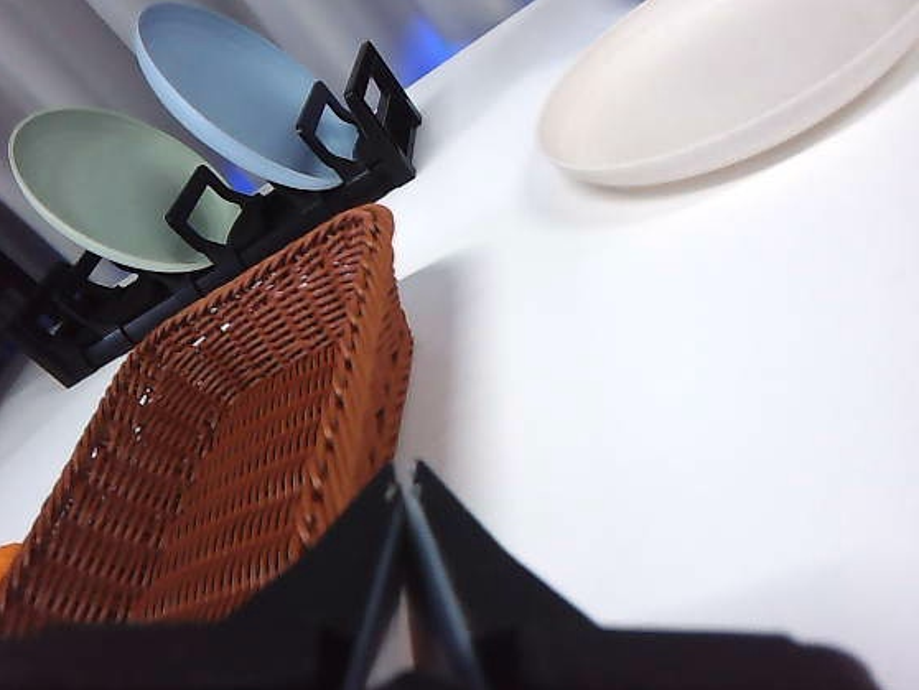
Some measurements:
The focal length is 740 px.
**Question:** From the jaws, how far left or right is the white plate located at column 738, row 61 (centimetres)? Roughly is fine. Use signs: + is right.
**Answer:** 18

